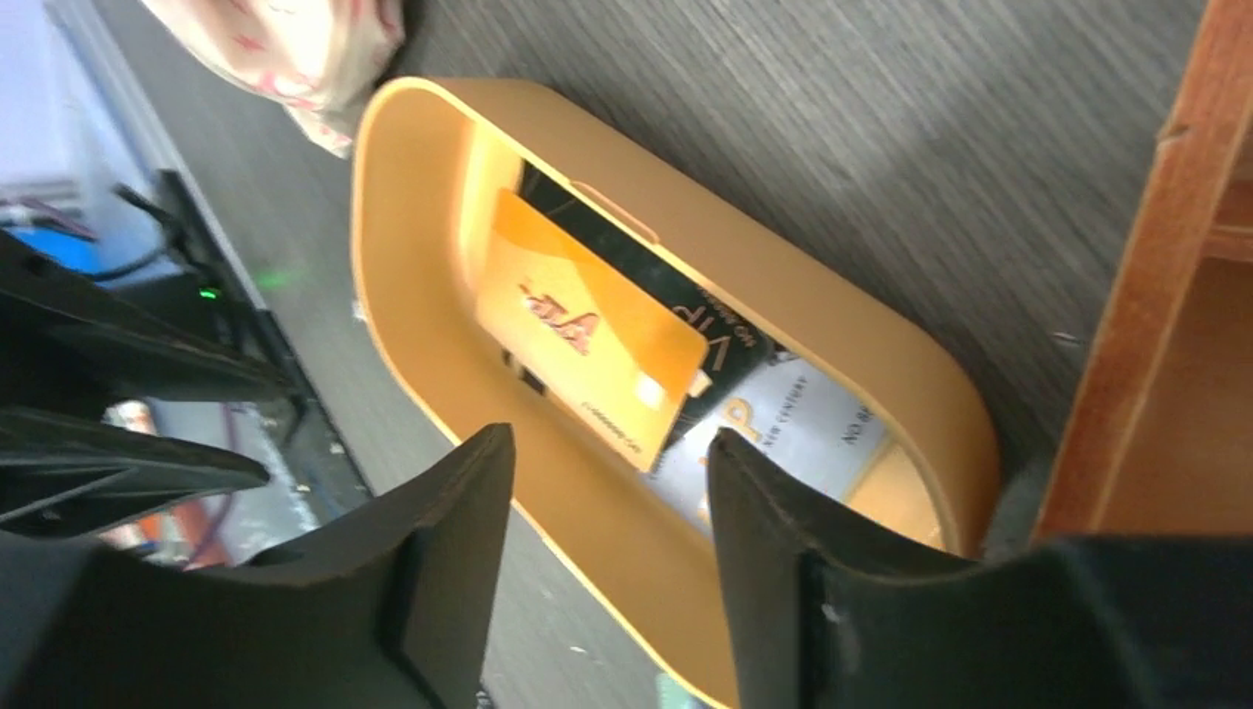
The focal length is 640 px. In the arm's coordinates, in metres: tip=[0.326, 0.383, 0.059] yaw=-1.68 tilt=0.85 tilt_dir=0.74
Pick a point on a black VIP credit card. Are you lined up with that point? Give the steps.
Black VIP credit card: at (742, 346)
Spot straight below the gripper: (689, 395)
Gap right in the image ≈ 0.015 m
Gap up in the image ≈ 0.017 m
Image right, in the arm's axes = (cos(yaw), sin(yaw)) = (cos(-1.68), sin(-1.68)) = (-0.109, -0.994)
Image up, in the arm's axes = (-sin(yaw), cos(yaw)) = (0.994, -0.109)
Move = gap right · image right + gap up · image up = 0.015 · (-0.109, -0.994) + 0.017 · (0.994, -0.109) = (0.015, -0.017) m
Goal = tip + move = (0.326, 0.383) + (0.015, -0.017) = (0.341, 0.366) m
Distance to move = √(0.015² + (-0.017)²) = 0.023 m
Lined up (within 0.02 m)? 0.023 ≥ 0.02, so no
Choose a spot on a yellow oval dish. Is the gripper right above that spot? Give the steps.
Yellow oval dish: at (449, 136)
Spot straight below the gripper: (689, 395)
Gap right in the image ≈ -0.085 m
Gap up in the image ≈ 0.065 m
Image right, in the arm's axes = (cos(yaw), sin(yaw)) = (cos(-1.68), sin(-1.68)) = (-0.109, -0.994)
Image up, in the arm's axes = (-sin(yaw), cos(yaw)) = (0.994, -0.109)
Move = gap right · image right + gap up · image up = -0.085 · (-0.109, -0.994) + 0.065 · (0.994, -0.109) = (0.074, 0.077) m
Goal = tip + move = (0.326, 0.383) + (0.074, 0.077) = (0.400, 0.460) m
Distance to move = √(0.074² + 0.077²) = 0.107 m
Lined up (within 0.02 m)? 0.107 ≥ 0.02, so no
